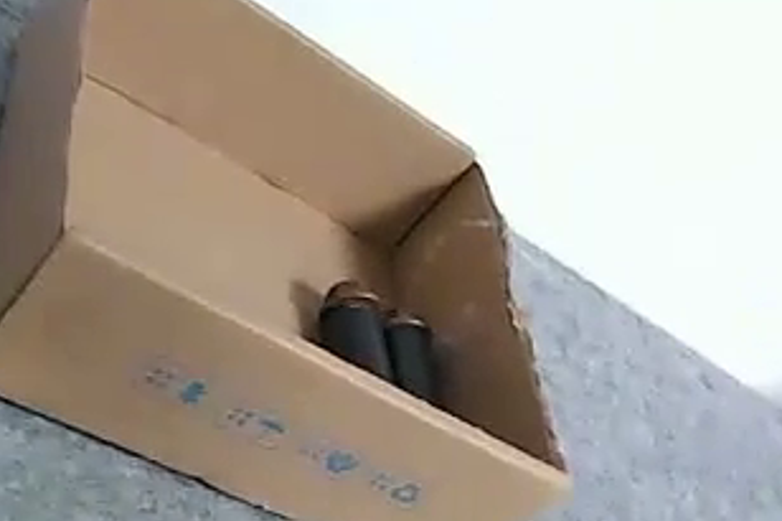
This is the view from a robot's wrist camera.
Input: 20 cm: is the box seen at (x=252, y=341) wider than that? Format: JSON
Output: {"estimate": false}
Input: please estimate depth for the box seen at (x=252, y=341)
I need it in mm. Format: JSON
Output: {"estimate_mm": 251}
